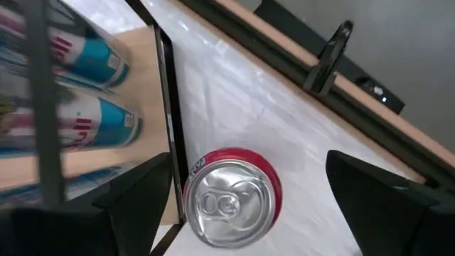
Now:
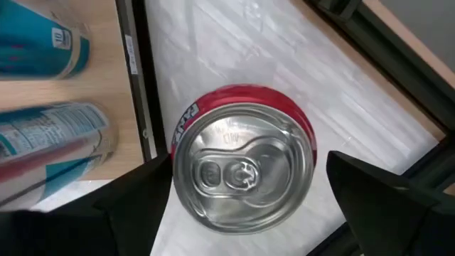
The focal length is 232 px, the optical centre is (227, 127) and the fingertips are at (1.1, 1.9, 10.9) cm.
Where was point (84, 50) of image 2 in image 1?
[139, 125]
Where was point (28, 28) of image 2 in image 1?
[114, 116]
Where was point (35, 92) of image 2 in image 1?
[101, 157]
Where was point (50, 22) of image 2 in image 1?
[124, 110]
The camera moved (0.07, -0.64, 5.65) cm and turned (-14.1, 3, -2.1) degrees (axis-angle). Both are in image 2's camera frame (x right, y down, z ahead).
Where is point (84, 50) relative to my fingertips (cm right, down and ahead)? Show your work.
Match in image 1: (139, 125)
Lens distortion: small
Corrected for the turn = (139, 125) rotated by (14.1, -3, 2.1) degrees = (123, 62)
Disparity in x = 123 - 84 = 39 px
Pixels from centre = 123 - 227 = -104 px
Depth = (focal length * move right - pixels from centre * move ahead) / disparity = (232 * 0.07 - (-104) * 5.65) / 39 = (16.24 - (-587.6)) / 39 = 603.84 / 39 = 15.5 cm
Right of the camera: about -9.7 cm
Down from the camera: about -5.2 cm
From the fingertips = (right, down, depth) - fingertips = (-9.7, -5.2, 15.5) - (1.1, 1.9, 10.9) = (-10.8, -7.1, 4.6) cm
Between the fingers? no
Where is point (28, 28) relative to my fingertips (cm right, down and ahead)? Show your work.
Match in image 1: (114, 116)
Lens distortion: small
Corrected for the turn = (114, 116) rotated by (14.1, -3, 2.1) degrees = (94, 51)
Disparity in x = 94 - 28 = 66 px
Pixels from centre = 94 - 227 = -133 px
Depth = (focal length * move right - pixels from centre * move ahead) / disparity = (232 * 0.07 - (-133) * 5.65) / 66 = (16.24 - (-751.45)) / 66 = 767.69 / 66 = 11.6 cm
Right of the camera: about -10.1 cm
Down from the camera: about -5.0 cm
From the fingertips = (right, down, depth) - fingertips = (-10.1, -5.0, 11.6) - (1.1, 1.9, 10.9) = (-11.2, -6.9, 0.7) cm
Between the fingers? no
